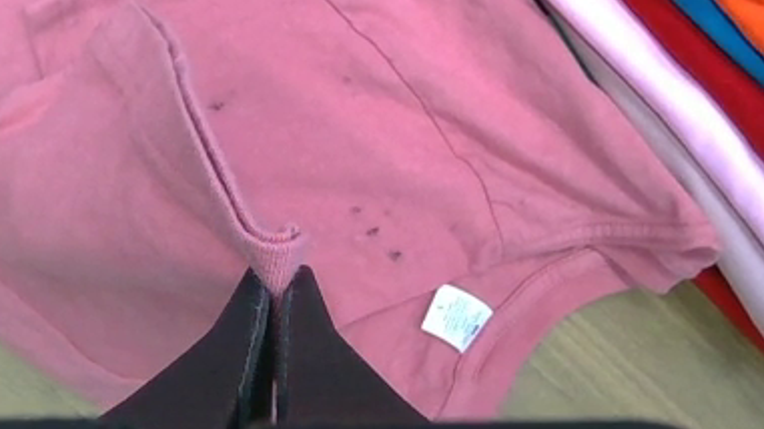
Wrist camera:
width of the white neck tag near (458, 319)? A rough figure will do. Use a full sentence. The white neck tag near (458, 319) is roughly 1in across.
